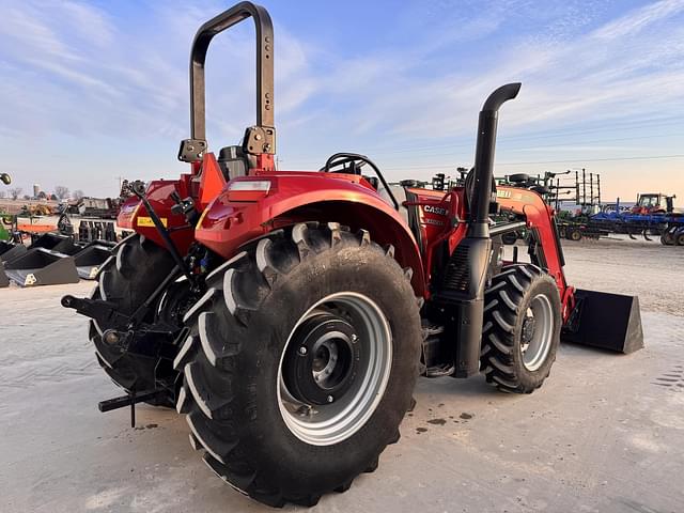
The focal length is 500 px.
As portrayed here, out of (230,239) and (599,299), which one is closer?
(230,239)

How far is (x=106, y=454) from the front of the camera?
2834mm

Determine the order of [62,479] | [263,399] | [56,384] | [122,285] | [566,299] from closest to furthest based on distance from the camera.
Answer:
[263,399] → [62,479] → [122,285] → [56,384] → [566,299]

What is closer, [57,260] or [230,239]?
[230,239]

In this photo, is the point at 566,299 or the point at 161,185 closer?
the point at 161,185

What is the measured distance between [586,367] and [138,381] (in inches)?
150

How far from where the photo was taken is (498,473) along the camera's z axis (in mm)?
2682

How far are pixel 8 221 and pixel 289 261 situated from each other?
16.9m

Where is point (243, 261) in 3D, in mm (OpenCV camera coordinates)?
(-428, 21, 2162)

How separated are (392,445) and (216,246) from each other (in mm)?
1641

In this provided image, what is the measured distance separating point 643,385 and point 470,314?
1902 mm

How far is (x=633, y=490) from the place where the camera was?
100 inches

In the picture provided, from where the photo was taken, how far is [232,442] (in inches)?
79.3

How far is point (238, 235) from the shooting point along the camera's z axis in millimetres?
2166

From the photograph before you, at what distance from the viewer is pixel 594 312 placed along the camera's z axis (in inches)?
206

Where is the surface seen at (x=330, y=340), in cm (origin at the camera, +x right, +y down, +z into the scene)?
(-6, 42, 249)

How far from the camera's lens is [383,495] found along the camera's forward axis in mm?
2447

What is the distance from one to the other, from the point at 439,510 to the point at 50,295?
24.0 feet

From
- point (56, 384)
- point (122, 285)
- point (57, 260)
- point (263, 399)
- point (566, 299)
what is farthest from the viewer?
point (57, 260)

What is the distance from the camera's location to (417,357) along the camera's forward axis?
8.83ft

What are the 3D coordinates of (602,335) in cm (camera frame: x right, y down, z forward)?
(265, 80, 509)

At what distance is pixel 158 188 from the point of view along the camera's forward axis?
3.21m

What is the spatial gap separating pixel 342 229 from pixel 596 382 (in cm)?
301
